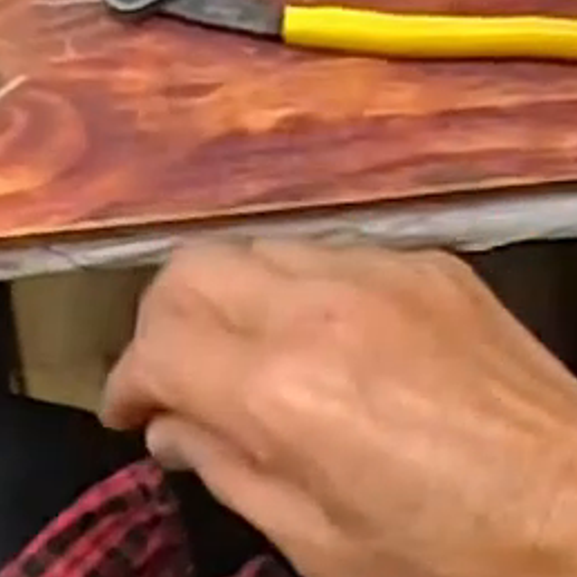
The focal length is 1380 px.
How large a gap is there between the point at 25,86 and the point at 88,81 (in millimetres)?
21

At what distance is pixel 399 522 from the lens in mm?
320

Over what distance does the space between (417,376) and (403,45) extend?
0.522ft

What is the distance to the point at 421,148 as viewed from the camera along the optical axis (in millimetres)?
440

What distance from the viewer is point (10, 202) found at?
1.434ft

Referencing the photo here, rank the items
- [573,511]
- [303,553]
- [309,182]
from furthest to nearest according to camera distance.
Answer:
1. [309,182]
2. [303,553]
3. [573,511]

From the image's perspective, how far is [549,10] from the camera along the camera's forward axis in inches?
17.92

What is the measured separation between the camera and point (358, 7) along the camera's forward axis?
44.8cm

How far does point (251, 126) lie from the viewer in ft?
1.452

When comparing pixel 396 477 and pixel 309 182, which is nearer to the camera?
pixel 396 477

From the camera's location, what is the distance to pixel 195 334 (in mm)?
350

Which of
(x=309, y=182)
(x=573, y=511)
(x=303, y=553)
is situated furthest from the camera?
(x=309, y=182)

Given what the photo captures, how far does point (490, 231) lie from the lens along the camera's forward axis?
461 mm

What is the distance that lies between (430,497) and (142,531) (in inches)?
12.57

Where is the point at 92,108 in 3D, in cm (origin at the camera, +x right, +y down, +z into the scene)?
(-6.4, -5.9, 44.6)

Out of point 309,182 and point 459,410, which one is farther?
point 309,182

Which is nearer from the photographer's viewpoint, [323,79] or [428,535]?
[428,535]

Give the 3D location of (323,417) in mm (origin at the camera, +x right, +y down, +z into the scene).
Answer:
(8, 30, 320)

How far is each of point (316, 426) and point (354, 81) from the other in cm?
16.4

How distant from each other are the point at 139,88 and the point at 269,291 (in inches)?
5.00

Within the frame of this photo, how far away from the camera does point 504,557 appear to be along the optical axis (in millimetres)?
318

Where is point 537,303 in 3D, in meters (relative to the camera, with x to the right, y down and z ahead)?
(0.234, 0.013, 1.317)

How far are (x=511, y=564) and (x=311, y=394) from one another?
5.9 centimetres
